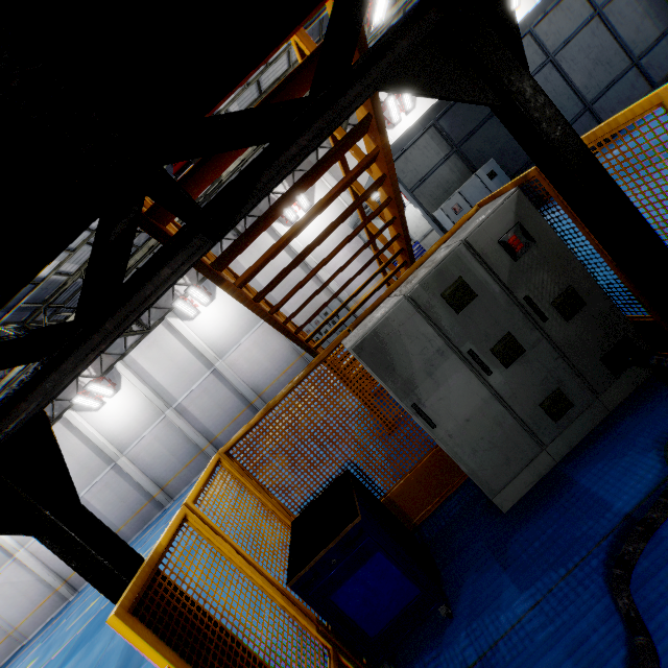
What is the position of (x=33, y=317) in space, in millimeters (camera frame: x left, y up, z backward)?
(10353, 558, -11523)

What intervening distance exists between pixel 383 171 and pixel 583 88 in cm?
1140

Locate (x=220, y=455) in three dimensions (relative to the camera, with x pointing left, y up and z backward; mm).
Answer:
(1244, -1336, -3670)

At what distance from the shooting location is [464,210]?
9.66 metres

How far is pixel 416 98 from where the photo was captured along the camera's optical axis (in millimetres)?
19328

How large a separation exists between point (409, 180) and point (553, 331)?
848 centimetres

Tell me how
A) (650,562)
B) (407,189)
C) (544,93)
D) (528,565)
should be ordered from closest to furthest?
(544,93) < (650,562) < (528,565) < (407,189)

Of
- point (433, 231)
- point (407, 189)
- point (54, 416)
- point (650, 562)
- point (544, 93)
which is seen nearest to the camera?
point (544, 93)

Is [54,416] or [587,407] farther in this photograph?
[54,416]

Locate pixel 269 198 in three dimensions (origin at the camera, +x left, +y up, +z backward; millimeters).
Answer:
(3682, 7752, -19156)

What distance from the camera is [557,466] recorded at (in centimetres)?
317

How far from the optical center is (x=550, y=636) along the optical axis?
2238 mm

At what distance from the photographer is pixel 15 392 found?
2066 millimetres

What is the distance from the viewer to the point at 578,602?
89.2 inches

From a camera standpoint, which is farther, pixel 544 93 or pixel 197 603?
pixel 197 603

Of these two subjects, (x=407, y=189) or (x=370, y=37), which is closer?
(x=407, y=189)

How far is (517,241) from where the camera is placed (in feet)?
9.69

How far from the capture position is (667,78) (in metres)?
10.4

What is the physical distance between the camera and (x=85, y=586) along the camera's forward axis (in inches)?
787

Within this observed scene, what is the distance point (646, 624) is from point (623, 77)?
579 inches

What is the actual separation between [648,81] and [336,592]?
15971 millimetres

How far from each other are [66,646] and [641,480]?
18.2 metres

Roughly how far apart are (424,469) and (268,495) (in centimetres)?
180
